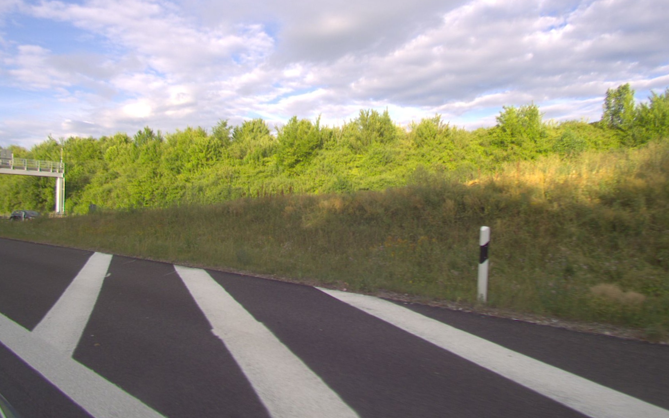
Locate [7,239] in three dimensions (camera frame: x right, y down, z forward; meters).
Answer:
(-14.25, 1.28, 17.29)

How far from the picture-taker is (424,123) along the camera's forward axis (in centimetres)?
6063

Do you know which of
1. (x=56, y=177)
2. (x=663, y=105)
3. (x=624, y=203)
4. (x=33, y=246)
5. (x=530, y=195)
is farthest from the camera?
(x=56, y=177)

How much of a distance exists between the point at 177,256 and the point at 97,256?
2371 millimetres

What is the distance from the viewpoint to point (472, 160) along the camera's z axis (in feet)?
150

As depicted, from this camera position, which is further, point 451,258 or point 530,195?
point 530,195

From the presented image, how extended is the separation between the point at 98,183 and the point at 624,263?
217 feet

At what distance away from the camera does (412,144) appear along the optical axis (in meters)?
50.9

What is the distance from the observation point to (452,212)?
9.58 meters

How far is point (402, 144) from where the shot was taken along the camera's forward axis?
51.7m

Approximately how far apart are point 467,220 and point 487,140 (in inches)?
1719

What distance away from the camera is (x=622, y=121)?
148 feet

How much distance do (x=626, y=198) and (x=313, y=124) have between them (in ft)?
163

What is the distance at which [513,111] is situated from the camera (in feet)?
157

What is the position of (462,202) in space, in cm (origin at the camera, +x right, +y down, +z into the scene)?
(304, -15, 984)

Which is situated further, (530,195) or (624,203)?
(530,195)

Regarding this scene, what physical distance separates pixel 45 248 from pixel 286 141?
1655 inches

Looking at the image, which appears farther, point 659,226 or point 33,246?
point 33,246

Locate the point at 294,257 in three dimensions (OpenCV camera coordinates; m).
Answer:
(-0.98, 1.15, 10.02)

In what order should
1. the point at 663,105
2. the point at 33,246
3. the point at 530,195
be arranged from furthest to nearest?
the point at 663,105 → the point at 33,246 → the point at 530,195

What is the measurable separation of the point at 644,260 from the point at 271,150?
5637 cm

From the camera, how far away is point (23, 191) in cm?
6225

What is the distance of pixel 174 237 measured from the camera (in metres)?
13.4
